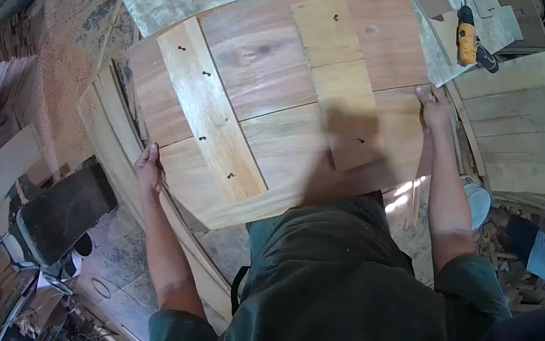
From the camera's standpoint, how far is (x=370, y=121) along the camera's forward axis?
50.4cm

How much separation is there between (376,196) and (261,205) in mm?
319

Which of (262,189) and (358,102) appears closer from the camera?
(358,102)

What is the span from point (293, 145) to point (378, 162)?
218 millimetres

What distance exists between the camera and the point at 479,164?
3.930 feet

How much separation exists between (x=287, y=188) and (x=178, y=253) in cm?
30.1

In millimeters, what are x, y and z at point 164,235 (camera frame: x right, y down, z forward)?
(-233, 135, 453)

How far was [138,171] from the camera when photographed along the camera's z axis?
50.8cm

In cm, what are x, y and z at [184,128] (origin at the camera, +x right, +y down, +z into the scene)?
(-20.8, -9.8, 52.4)

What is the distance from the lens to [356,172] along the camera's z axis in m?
0.553

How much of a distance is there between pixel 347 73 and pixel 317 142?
0.173 meters

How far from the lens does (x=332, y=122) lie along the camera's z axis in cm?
51.4

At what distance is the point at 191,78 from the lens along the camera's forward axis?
483 mm

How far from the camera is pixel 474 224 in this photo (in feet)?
3.726

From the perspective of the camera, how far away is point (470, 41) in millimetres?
382

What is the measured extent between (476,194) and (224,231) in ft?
5.765

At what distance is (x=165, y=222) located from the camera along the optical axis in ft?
1.606

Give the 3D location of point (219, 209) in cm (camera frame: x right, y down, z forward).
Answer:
(-13.8, 9.9, 59.1)

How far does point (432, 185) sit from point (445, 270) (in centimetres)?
20.2
